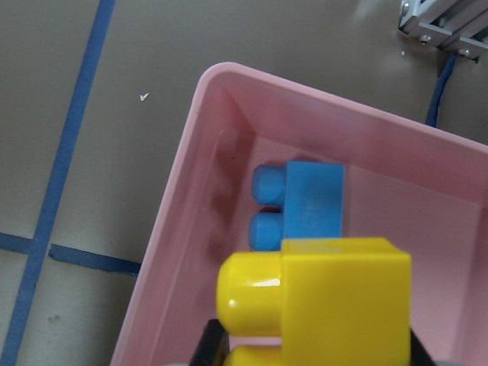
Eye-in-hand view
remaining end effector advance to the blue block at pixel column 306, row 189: 10.5 centimeters.
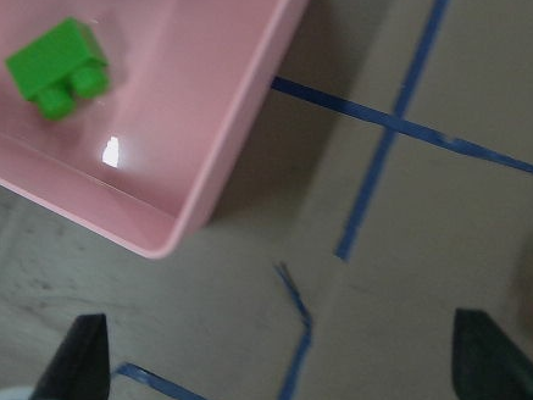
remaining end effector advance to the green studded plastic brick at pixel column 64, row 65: 26.8 centimeters.
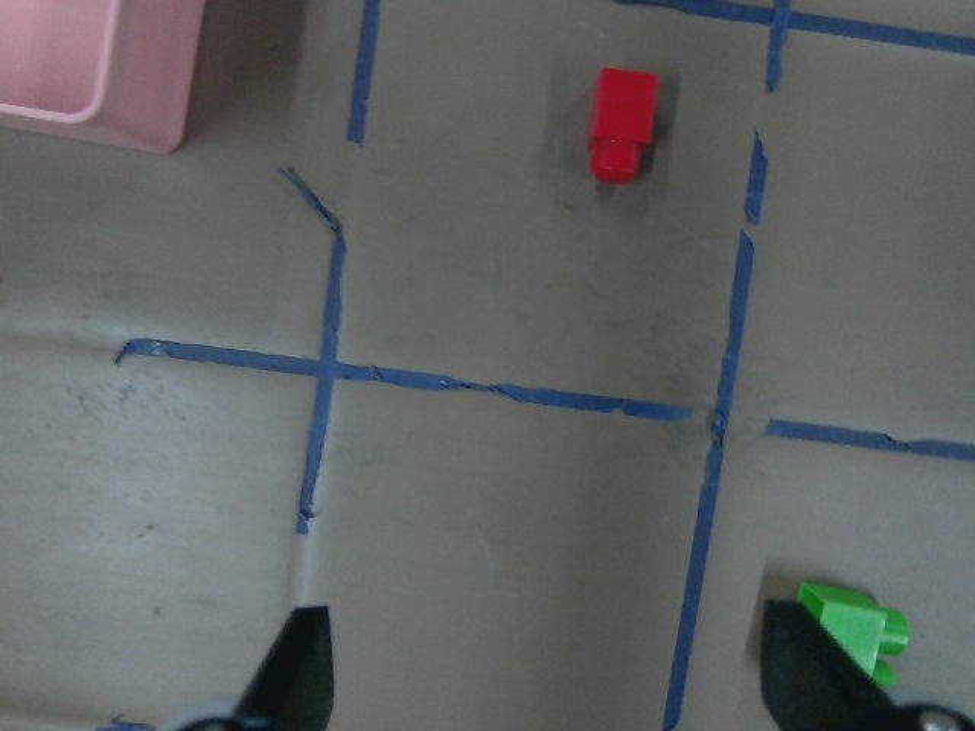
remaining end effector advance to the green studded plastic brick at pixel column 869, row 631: 22.9 centimeters.
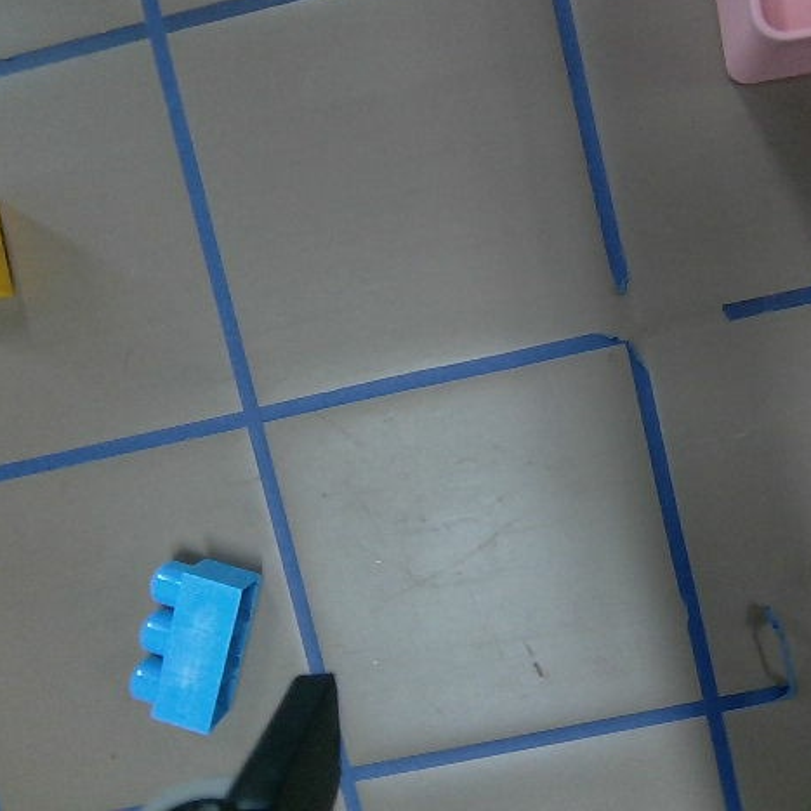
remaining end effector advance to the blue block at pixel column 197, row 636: 30.8 centimeters.
